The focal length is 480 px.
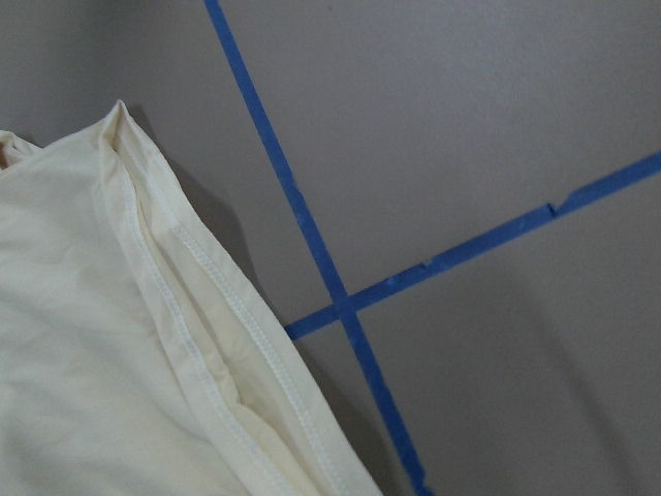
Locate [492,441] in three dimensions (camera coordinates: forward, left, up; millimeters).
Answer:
(245, -82, -100)

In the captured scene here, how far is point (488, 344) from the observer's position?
0.252 meters

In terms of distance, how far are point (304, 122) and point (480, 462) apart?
0.730 ft

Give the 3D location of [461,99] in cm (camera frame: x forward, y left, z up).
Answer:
(28.1, -7.6, 8.6)

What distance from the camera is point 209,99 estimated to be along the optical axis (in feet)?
1.095

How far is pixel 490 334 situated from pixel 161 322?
204mm

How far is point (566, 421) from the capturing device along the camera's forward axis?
0.236 m

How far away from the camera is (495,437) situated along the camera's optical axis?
245 mm

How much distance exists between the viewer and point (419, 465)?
25.3 centimetres

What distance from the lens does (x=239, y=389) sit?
11.35 inches

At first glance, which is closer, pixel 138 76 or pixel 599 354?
pixel 599 354

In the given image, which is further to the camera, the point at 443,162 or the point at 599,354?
the point at 443,162

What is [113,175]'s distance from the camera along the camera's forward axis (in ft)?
1.128

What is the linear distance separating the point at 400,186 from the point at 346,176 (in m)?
0.034

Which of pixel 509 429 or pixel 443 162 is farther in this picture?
pixel 443 162

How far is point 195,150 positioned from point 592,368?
0.895 feet

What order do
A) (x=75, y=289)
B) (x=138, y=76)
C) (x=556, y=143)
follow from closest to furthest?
1. (x=556, y=143)
2. (x=75, y=289)
3. (x=138, y=76)

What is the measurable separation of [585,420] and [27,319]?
0.364 metres

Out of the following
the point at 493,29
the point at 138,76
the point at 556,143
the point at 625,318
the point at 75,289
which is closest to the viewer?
the point at 625,318

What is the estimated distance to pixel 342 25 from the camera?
0.313m

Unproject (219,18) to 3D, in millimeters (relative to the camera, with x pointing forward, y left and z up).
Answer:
(344, 81, 164)

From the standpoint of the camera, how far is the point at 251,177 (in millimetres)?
313
